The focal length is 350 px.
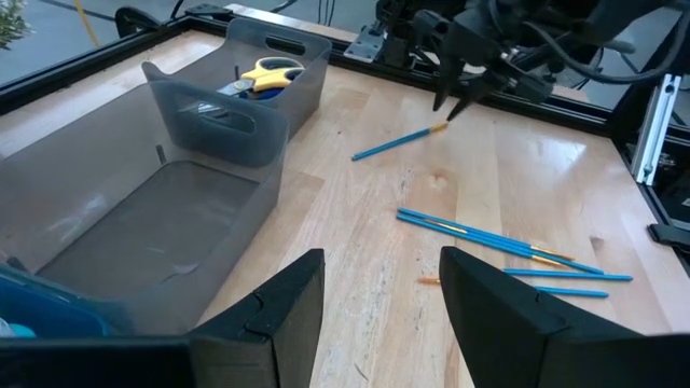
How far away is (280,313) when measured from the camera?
2.57 inches

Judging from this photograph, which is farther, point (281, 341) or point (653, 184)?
point (653, 184)

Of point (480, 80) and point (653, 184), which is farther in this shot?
point (653, 184)

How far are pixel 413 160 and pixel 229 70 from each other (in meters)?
0.276

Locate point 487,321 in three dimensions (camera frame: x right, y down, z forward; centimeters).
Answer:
(3.1, 2.7, 7.6)

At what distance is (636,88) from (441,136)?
294mm

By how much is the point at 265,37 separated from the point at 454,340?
0.428 metres

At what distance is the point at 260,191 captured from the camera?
0.271 meters

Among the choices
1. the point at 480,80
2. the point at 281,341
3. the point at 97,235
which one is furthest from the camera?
the point at 480,80

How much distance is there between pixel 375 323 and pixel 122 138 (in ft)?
0.855

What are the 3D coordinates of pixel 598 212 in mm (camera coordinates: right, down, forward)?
(285, 17, 393)

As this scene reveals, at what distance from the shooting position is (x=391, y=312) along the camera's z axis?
0.874ft

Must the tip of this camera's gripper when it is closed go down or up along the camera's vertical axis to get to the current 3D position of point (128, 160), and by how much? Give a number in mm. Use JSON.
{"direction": "up", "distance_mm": 53}

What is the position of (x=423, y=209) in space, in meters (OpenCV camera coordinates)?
(0.077, 0.012, 0.356)

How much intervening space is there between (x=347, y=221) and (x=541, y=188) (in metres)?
0.247

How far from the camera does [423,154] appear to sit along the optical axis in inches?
16.90

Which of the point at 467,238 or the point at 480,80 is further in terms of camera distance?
the point at 480,80

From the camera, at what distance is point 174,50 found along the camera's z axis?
0.541m

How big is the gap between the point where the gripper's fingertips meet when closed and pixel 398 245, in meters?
0.212

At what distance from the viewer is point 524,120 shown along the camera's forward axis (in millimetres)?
538

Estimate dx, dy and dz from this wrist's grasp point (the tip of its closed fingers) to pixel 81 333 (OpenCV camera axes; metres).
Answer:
(-0.149, 0.052, 0.071)

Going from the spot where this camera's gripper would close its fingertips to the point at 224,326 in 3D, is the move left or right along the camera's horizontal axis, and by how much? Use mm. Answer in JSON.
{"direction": "left", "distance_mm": 32}

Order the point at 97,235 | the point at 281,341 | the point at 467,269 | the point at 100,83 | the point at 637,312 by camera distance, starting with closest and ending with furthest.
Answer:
the point at 281,341, the point at 467,269, the point at 97,235, the point at 637,312, the point at 100,83

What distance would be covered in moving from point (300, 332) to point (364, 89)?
499mm

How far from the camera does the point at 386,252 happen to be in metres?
0.309

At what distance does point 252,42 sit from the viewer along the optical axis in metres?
0.472

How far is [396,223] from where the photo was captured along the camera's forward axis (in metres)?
0.336
